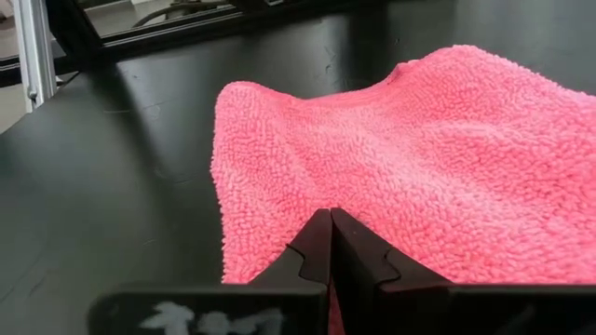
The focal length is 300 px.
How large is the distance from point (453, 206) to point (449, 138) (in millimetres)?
40

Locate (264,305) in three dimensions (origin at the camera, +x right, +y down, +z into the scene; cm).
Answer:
(-0.4, 1.6, 3.5)

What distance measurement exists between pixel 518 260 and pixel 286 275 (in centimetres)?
8.8

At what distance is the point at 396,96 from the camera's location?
175 millimetres

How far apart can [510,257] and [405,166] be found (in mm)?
52

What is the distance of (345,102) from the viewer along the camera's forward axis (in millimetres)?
188

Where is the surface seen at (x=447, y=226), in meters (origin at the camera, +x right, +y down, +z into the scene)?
(0.055, 0.021, 0.111)

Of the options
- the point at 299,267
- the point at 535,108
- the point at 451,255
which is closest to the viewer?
the point at 299,267

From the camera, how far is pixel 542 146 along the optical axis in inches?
4.96

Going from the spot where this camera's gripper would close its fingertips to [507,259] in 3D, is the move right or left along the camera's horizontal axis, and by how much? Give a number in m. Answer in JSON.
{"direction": "right", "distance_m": 0.061}

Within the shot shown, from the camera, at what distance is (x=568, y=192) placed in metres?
0.114

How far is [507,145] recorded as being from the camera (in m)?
0.131

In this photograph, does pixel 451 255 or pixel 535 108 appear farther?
pixel 535 108

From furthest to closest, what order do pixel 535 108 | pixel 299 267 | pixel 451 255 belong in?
pixel 535 108 → pixel 451 255 → pixel 299 267

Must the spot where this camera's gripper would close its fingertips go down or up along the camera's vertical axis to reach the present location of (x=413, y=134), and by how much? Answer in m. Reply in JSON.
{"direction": "up", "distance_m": 0.036}

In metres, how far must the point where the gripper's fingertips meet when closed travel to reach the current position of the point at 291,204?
0.021

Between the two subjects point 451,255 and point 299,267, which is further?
point 451,255

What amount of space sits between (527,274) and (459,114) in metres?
0.084

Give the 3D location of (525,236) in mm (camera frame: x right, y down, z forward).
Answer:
(81, 24, 107)

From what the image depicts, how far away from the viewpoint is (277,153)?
0.481ft

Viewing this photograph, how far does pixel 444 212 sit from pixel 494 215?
0.74 inches

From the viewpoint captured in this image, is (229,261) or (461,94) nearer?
(229,261)

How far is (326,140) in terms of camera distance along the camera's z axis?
15.3cm

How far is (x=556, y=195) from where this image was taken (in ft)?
0.378

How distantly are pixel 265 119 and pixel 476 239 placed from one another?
0.112 meters

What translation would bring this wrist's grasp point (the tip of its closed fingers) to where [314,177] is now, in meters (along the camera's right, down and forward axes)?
(-0.004, -0.015, 0.028)

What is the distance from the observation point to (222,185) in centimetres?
13.7
